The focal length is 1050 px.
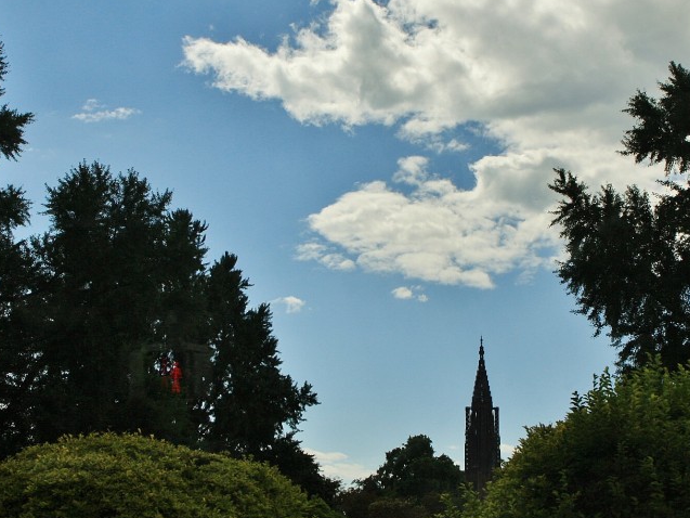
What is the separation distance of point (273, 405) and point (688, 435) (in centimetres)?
4402

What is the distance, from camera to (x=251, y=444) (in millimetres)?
57121

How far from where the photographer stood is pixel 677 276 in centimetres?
3228

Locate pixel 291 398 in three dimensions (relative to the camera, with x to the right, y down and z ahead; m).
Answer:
(-2.94, 7.71, 58.30)

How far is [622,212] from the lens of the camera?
33.6 meters

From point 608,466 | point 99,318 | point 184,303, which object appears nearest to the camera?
point 608,466

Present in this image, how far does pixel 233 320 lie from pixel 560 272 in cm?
3060

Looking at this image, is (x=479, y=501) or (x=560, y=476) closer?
(x=560, y=476)

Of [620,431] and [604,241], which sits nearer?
[620,431]

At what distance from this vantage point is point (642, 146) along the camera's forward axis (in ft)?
116

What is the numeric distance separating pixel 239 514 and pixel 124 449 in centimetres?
270

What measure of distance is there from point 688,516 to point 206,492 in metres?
8.82

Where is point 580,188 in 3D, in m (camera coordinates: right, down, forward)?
(7.50, -2.26, 33.25)

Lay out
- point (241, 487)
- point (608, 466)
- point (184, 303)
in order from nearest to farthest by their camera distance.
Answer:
point (608, 466) < point (241, 487) < point (184, 303)

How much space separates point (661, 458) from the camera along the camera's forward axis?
49.1 feet

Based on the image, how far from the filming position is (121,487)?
18.0 m

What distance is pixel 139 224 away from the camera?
34469mm

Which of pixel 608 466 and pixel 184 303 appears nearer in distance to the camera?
pixel 608 466

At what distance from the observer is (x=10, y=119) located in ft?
114

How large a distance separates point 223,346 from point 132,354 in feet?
86.1

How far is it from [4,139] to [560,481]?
25.0 metres

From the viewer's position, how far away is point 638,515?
14.5 meters

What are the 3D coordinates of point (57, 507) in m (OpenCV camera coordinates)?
(-4.86, 4.21, 17.93)
